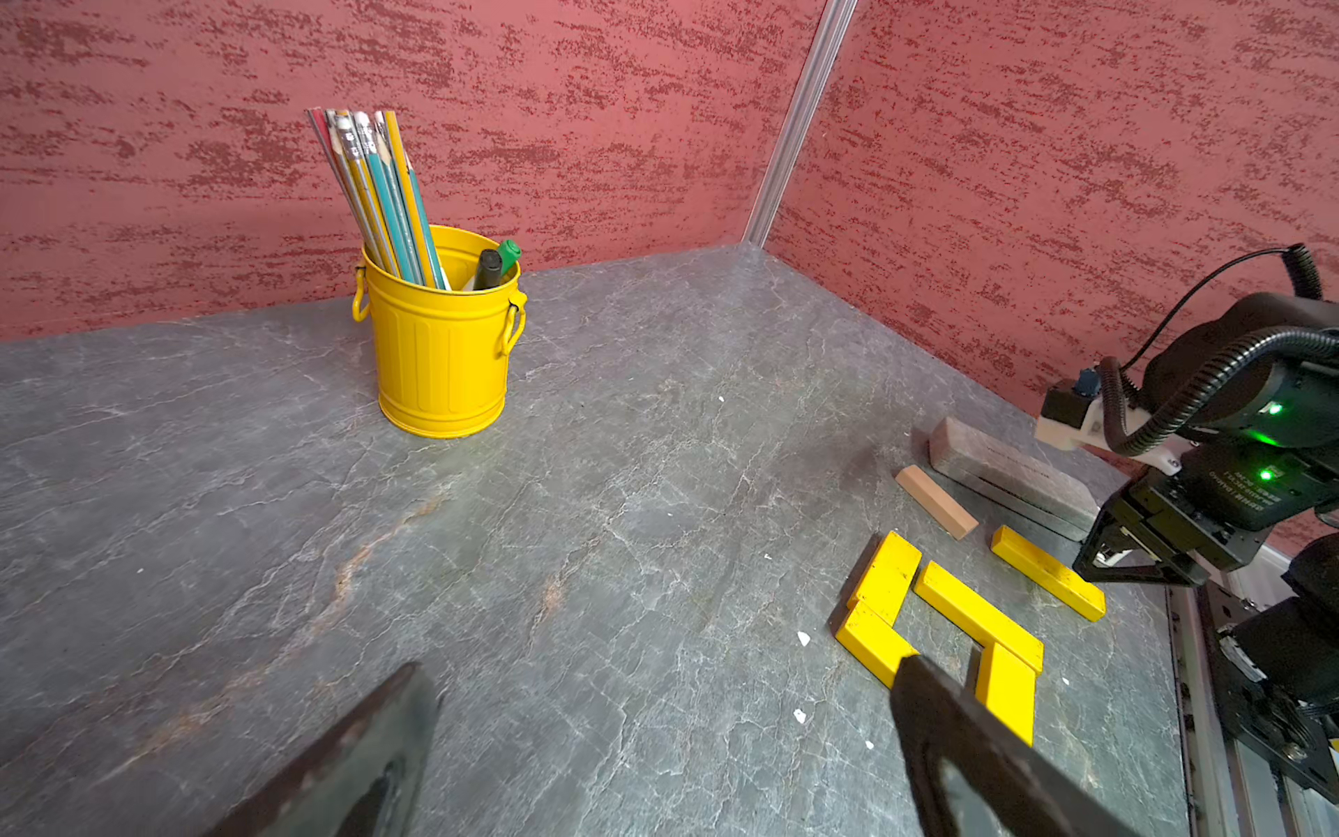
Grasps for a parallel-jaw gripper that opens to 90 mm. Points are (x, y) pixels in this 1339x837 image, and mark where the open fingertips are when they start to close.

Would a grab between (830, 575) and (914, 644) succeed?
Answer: Yes

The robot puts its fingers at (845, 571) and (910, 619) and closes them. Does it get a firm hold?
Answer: Yes

